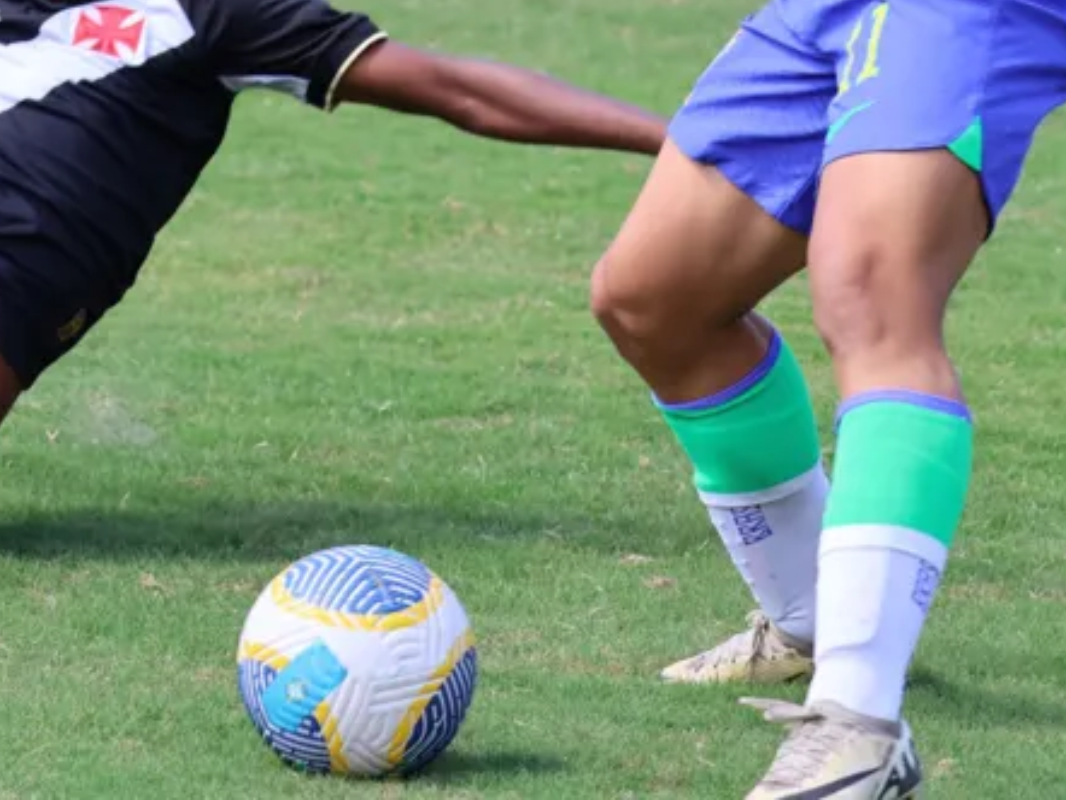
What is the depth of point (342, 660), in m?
8.52
